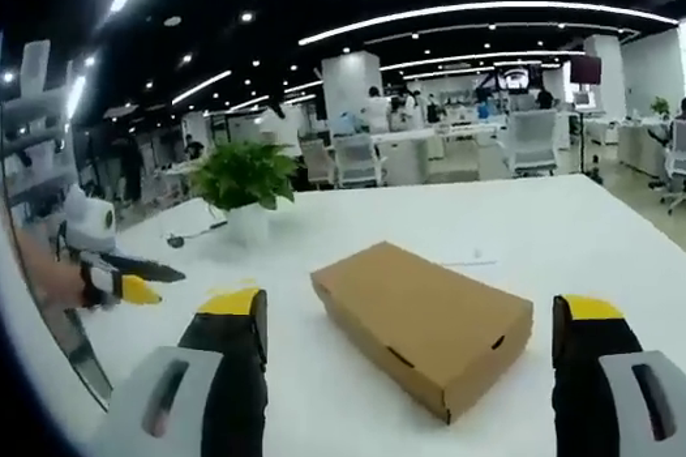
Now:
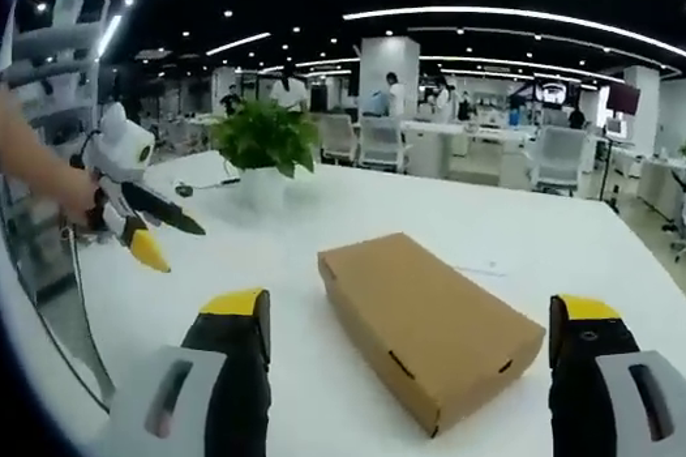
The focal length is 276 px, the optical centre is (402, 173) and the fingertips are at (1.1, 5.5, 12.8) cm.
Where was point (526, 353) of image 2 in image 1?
[519, 328]
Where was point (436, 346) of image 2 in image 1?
[430, 336]
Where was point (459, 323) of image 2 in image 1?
[449, 311]
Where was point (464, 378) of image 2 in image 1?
[462, 359]
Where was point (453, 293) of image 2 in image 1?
[442, 287]
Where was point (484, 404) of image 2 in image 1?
[493, 383]
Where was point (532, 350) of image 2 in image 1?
[525, 325]
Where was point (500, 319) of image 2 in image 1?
[489, 302]
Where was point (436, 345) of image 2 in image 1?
[430, 334]
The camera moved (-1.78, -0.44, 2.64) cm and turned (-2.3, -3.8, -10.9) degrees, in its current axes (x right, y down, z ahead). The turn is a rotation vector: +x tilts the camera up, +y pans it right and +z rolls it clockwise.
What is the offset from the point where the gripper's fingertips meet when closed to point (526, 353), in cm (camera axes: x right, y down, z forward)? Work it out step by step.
Match in image 1: (519, 328)
Lens distortion: too large to triangulate
Estimated depth ~ 22.3 cm
Right of the camera ~ 13.0 cm
Down from the camera ~ 18.9 cm
From the fingertips = (right, down, depth) - fingertips = (13.0, 18.9, 22.3) - (1.1, 5.5, 12.8) = (11.9, 13.4, 9.5) cm
Would closing now pinch that exact spot? no
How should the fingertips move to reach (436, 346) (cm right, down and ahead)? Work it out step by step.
Match in image 1: (430, 336)
Lens distortion: too large to triangulate
Estimated depth ~ 23.0 cm
Right of the camera ~ 3.3 cm
Down from the camera ~ 16.9 cm
From the fingertips = (right, down, depth) - fingertips = (3.3, 16.9, 23.0) - (1.1, 5.5, 12.8) = (2.2, 11.4, 10.2) cm
Would closing now pinch that exact spot? no
